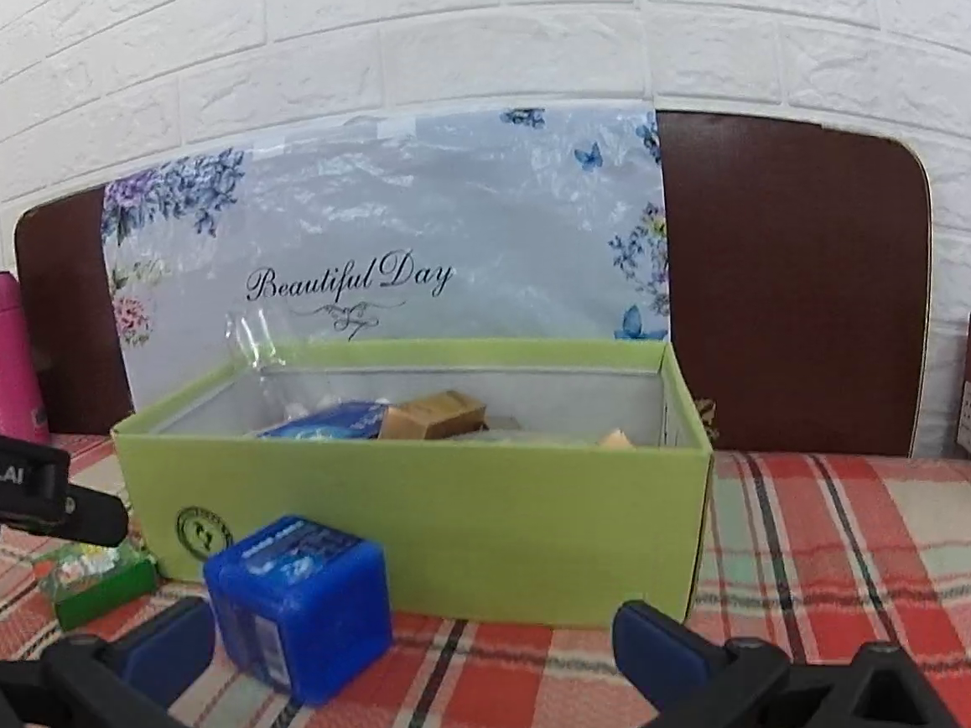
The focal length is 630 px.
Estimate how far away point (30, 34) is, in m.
0.49
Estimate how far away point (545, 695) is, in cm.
22.7
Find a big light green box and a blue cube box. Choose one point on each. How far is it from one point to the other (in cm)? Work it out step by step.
Big light green box: at (514, 534), depth ≈ 24.9 cm
Blue cube box: at (299, 598), depth ≈ 21.5 cm
Offset in the image plane ≈ 8.3 cm
Depth offset = 24.9 − 21.5 = 3.4 cm
Straight-line distance = √(offset in the image plane² + depth offset²) = √(8.3² + 3.4²) = 9.0 cm
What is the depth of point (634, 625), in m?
0.12
